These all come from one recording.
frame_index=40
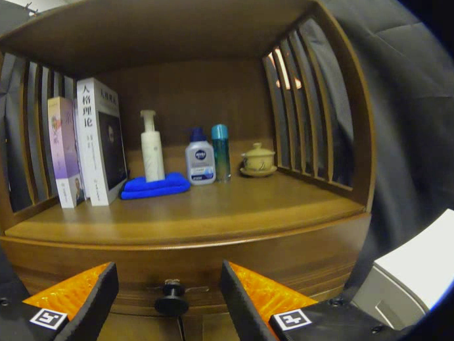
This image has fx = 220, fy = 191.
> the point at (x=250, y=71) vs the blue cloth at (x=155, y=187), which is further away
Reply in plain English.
The point at (x=250, y=71) is more distant.
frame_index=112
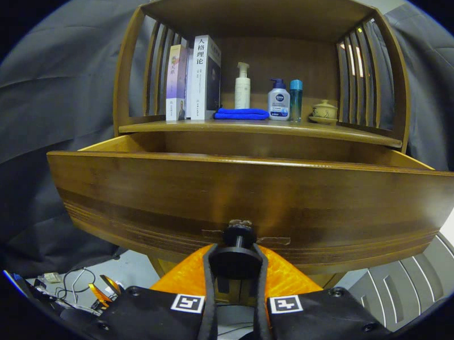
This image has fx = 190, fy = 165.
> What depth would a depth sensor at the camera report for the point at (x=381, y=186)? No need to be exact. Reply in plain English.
Around 106 mm.
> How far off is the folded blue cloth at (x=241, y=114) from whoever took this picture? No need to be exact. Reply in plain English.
I'd estimate 448 mm.
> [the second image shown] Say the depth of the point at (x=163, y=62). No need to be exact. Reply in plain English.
About 407 mm from the camera.
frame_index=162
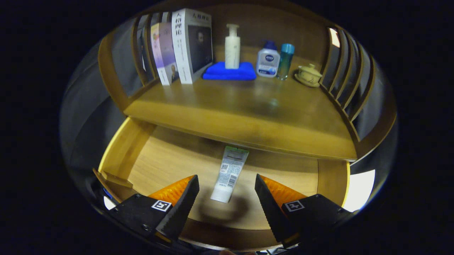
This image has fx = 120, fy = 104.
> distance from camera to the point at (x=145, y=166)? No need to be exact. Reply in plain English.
Roughly 234 mm from the viewpoint.
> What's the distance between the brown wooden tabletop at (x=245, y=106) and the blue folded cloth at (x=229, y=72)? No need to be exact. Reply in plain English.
About 137 mm apart.
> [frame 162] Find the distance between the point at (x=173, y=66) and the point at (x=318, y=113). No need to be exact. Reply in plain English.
Approximately 381 mm.
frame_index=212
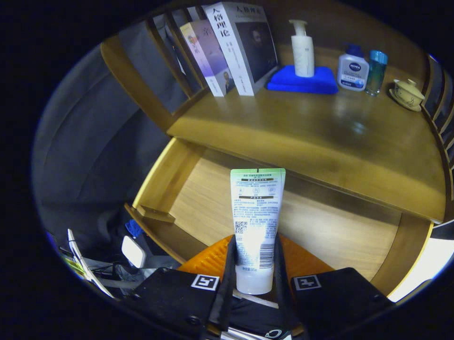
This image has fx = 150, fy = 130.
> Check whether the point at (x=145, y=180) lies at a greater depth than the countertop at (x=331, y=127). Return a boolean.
true
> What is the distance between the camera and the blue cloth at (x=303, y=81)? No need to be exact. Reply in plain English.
The depth is 221 mm.
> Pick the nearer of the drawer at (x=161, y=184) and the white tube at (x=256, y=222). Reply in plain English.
the white tube
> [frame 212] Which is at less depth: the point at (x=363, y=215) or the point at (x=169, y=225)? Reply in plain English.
The point at (x=363, y=215), I think.
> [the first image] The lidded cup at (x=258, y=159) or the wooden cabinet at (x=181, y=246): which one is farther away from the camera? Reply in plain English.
The lidded cup is further away.
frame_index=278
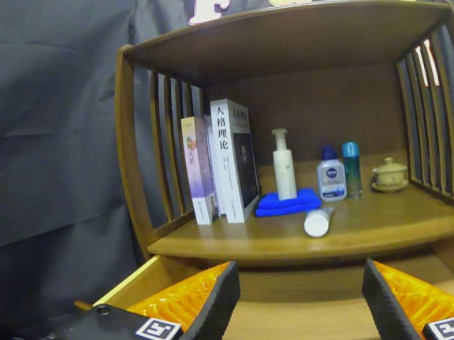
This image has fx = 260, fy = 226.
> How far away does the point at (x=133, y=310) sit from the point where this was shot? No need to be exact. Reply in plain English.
Somewhere near 95 mm.
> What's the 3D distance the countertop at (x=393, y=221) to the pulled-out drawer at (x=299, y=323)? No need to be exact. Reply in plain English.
The distance is about 236 mm.
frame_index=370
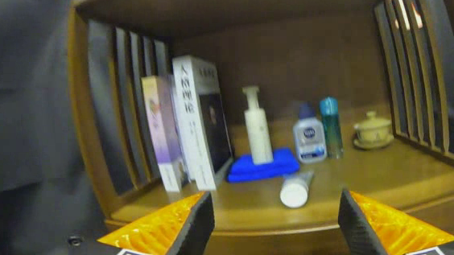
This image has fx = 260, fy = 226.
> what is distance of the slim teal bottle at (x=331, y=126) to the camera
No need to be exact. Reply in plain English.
I'd say 501 mm.
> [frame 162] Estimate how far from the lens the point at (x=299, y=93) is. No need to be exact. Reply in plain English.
It's about 241 mm away.
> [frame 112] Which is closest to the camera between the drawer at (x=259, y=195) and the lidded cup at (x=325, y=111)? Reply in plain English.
Going with the drawer.
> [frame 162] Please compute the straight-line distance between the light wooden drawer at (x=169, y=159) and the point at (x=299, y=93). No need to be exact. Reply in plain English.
It comes to 373 mm.
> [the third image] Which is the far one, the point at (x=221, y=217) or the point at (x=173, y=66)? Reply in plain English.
The more distant is the point at (x=173, y=66).
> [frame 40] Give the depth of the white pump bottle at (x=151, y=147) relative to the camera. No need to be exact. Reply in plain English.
I'd estimate 433 mm.
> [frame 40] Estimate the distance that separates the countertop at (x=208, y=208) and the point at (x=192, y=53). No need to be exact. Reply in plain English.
The distance is about 440 mm.
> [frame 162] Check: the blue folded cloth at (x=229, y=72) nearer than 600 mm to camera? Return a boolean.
true
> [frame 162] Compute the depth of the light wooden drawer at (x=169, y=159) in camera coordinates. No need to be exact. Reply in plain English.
It's about 252 mm away.
